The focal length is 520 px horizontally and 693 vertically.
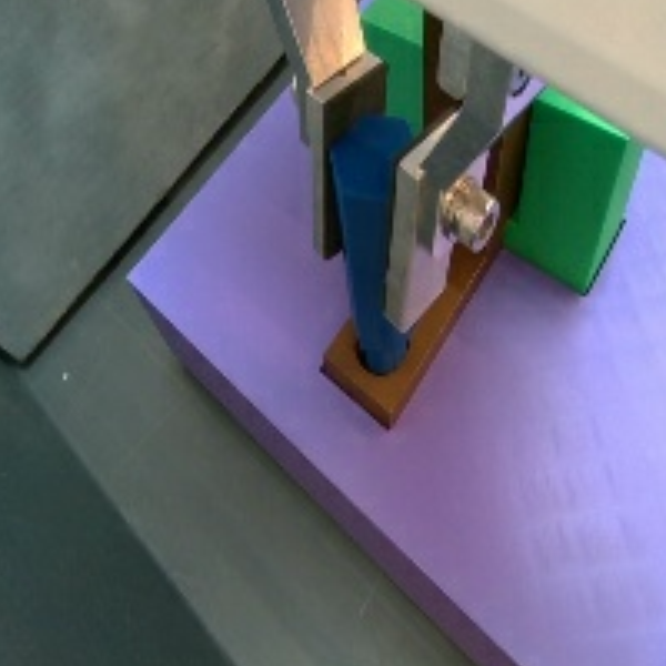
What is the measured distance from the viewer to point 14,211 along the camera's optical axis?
0.294 m

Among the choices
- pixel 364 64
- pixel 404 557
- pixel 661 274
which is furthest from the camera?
pixel 661 274

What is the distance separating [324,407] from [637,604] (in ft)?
0.358

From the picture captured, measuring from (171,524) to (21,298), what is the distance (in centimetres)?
13.9

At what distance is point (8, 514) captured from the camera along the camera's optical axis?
0.188 metres

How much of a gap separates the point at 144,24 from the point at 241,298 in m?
0.184

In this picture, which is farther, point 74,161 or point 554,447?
point 74,161

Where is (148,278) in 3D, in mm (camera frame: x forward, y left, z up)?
(235, 82, 18)

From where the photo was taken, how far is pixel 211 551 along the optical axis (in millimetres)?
232

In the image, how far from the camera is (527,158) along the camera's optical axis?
0.175 metres

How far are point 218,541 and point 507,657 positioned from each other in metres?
0.133

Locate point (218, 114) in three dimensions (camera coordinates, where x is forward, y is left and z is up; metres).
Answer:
(0.346, 0.075, 0.106)

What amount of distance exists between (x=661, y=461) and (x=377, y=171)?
0.115 m

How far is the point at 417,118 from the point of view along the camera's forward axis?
20.2 cm

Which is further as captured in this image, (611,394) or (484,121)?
(611,394)

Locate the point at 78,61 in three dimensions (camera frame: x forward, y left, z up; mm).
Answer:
(309, 147, 118)

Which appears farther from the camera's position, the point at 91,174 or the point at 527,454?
the point at 91,174

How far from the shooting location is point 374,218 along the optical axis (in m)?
0.130

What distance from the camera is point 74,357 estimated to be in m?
0.296

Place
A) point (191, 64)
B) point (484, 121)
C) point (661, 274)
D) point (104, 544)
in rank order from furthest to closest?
point (191, 64)
point (104, 544)
point (661, 274)
point (484, 121)

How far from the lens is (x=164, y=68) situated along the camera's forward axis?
1.085 feet

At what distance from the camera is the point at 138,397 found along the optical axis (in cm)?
27.6
